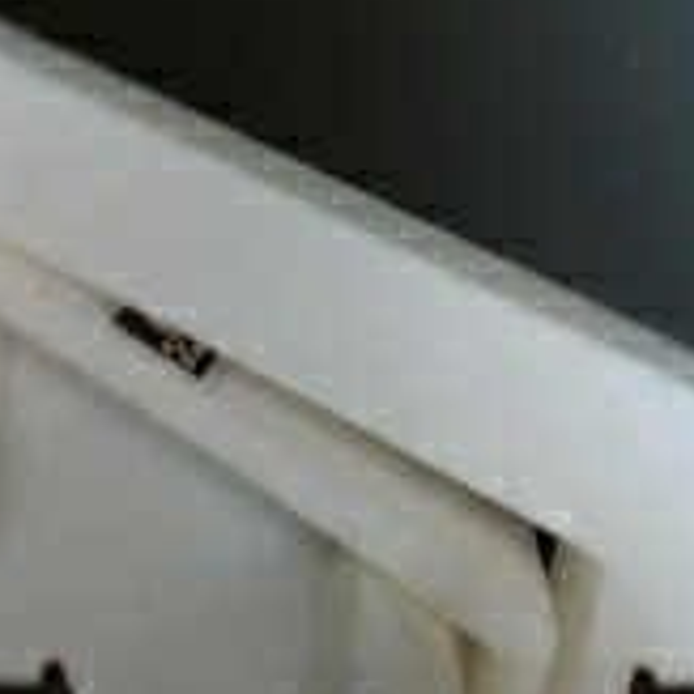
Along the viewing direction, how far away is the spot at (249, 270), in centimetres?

The depth is 12.3 centimetres.

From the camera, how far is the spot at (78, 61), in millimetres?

Approximately 145 millimetres.

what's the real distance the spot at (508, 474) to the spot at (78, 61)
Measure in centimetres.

roughly 10.3 centimetres

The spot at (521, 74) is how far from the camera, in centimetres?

About 14.0 centimetres from the camera.

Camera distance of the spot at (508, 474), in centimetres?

Close to 12.1 centimetres.

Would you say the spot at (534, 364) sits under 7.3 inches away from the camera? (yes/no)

yes

